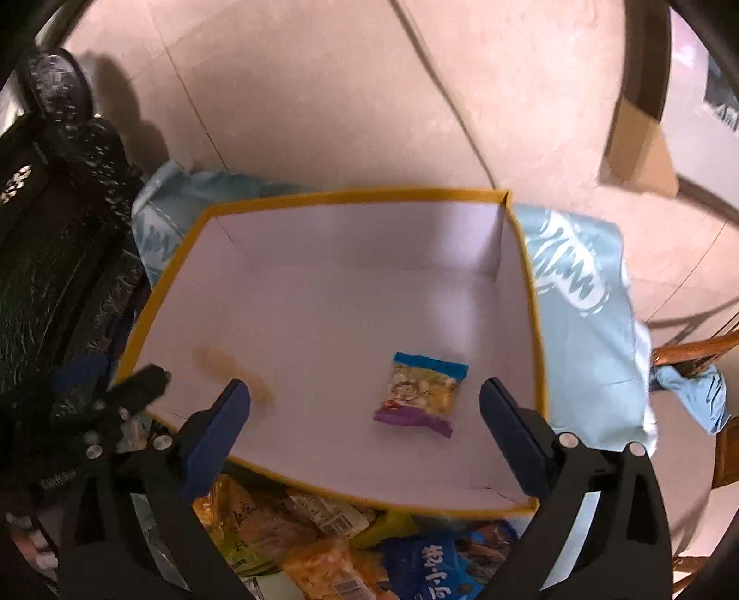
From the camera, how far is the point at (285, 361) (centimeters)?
28.6 cm
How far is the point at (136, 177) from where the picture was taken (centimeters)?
24.4 cm
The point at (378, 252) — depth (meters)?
0.295 m
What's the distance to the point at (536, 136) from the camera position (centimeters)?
21.3 cm
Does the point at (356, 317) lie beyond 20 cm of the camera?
Yes
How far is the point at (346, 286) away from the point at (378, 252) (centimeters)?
5.7 cm
